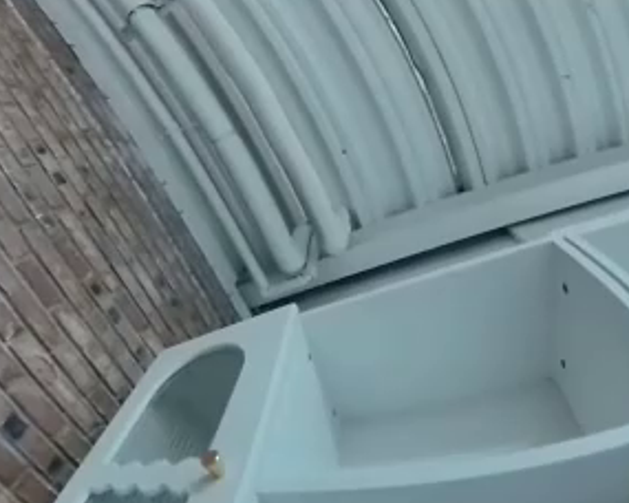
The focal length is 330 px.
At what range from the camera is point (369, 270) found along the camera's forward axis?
1.381 metres

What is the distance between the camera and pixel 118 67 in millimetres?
986

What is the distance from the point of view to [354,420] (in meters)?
0.577

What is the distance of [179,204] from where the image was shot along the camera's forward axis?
114.5 cm

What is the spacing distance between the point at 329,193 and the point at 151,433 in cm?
121.8

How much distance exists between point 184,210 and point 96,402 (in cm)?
78.7

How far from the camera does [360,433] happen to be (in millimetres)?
550

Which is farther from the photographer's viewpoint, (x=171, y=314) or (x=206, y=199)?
(x=206, y=199)

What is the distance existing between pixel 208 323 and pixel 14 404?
68.8 cm

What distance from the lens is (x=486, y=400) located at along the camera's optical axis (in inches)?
21.06

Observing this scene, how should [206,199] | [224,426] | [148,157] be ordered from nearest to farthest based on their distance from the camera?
[224,426] → [148,157] → [206,199]

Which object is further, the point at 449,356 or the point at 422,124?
the point at 422,124

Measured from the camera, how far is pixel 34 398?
1.266ft

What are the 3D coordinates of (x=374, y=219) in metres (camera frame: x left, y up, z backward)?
(-0.247, 0.134, -1.497)

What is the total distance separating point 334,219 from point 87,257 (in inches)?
28.45

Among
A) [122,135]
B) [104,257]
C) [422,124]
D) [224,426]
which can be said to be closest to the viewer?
[224,426]

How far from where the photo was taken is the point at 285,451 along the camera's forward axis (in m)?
0.332

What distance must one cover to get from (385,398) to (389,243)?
2.664 feet

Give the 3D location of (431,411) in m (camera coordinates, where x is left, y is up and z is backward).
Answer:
(-0.215, -0.257, -0.551)

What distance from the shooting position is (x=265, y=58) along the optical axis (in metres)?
1.292

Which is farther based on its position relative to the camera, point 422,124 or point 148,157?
point 422,124

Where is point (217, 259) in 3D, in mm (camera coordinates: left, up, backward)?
(358, -20, -1245)

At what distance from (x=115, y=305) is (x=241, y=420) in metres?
0.520
